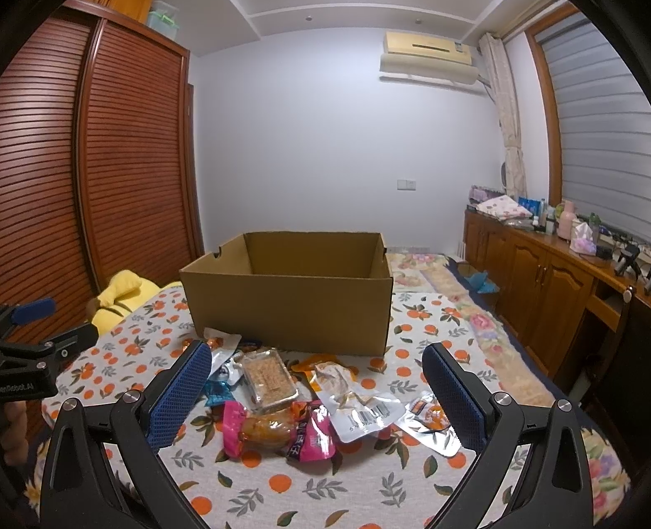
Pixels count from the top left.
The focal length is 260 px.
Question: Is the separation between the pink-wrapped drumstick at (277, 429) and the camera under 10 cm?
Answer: No.

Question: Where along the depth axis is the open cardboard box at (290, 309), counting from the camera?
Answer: 33.0 cm.

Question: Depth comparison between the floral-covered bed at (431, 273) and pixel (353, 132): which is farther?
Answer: Pixel (353, 132).

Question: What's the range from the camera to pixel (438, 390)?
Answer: 8.6 cm.

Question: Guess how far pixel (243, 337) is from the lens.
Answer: 36.4 cm.

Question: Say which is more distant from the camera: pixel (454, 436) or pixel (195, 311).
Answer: Pixel (195, 311).

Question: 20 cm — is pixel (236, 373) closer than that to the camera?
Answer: No.

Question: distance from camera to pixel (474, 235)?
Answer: 192.1 cm.

